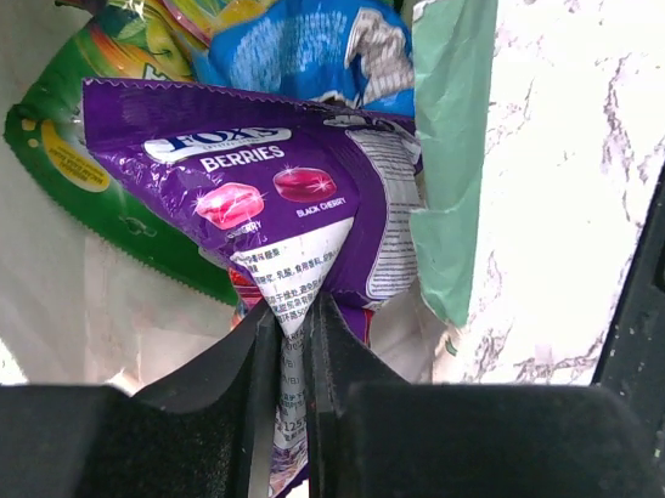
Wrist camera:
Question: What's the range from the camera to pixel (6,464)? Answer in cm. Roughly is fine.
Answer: It's 3 centimeters away.

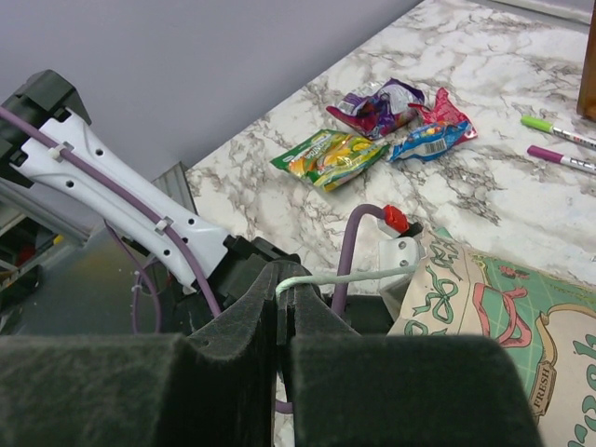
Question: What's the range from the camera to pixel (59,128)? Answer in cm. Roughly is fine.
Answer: It's 29 centimeters away.

